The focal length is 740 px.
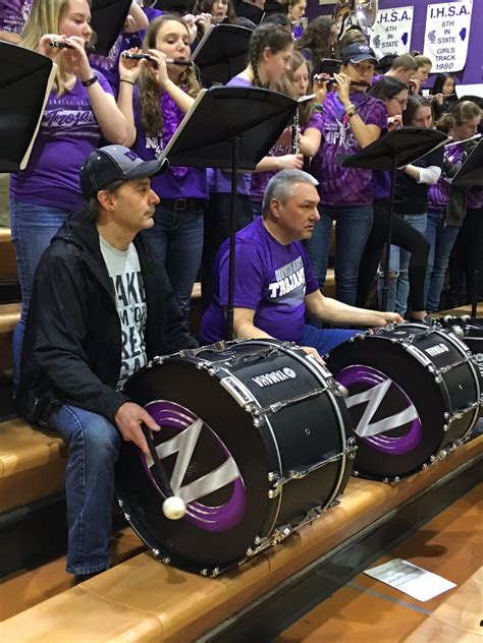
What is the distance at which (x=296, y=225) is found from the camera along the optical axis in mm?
2840

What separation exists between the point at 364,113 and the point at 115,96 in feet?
4.24

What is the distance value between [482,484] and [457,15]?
5466 millimetres

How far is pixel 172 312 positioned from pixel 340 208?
157 centimetres

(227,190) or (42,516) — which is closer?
(42,516)

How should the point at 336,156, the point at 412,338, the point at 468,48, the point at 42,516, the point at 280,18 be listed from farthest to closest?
the point at 468,48 → the point at 280,18 → the point at 336,156 → the point at 412,338 → the point at 42,516

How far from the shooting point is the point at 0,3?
288cm

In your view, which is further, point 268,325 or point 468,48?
point 468,48

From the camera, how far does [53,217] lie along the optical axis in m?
2.37

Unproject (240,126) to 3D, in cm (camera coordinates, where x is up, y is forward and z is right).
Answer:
(66, 248, 0)

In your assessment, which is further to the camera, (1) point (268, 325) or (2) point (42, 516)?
(1) point (268, 325)

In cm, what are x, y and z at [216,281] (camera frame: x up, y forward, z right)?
(16, 288, -10)

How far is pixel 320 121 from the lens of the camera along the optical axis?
360 cm

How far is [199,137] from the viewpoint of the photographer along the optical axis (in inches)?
94.5

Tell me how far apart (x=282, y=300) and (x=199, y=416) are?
3.47 feet

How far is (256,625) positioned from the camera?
2127 mm

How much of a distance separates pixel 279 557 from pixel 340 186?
2.11 metres

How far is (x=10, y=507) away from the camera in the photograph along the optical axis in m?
2.14

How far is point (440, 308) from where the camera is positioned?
5785 millimetres

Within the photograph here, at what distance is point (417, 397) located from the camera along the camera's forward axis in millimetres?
2641

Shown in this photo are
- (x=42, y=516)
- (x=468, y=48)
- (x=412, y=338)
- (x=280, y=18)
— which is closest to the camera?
(x=42, y=516)

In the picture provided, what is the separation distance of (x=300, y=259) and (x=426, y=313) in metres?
1.97

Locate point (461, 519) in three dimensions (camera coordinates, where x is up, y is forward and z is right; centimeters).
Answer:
(-83, 308, 92)
